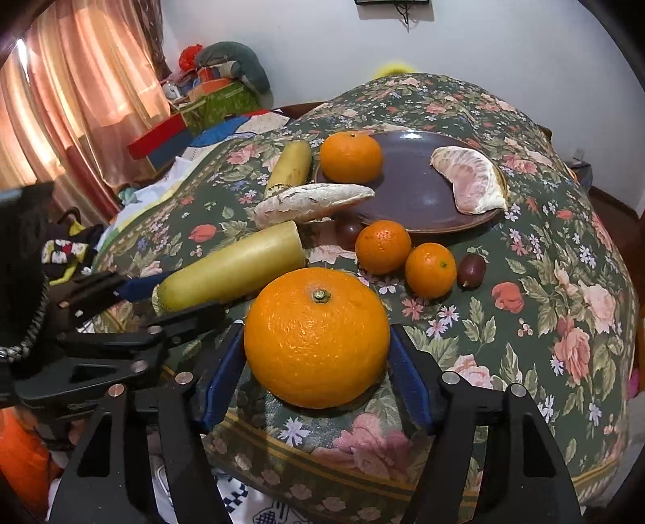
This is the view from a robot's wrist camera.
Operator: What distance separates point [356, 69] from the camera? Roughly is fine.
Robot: Depth: 112 centimeters.
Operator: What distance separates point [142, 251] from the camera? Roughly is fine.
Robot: Depth: 24 centimeters.
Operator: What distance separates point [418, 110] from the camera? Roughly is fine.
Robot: Depth: 39 centimeters.
